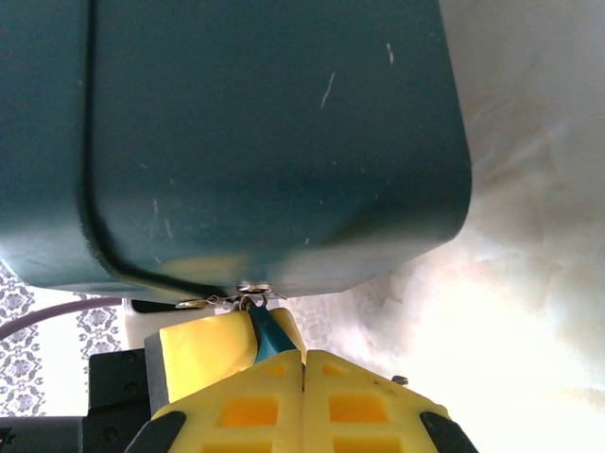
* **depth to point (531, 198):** 0.094m
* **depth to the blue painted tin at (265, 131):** 0.055m
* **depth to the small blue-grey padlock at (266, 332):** 0.116m
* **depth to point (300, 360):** 0.085m
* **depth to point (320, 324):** 0.373m
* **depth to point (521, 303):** 0.103m
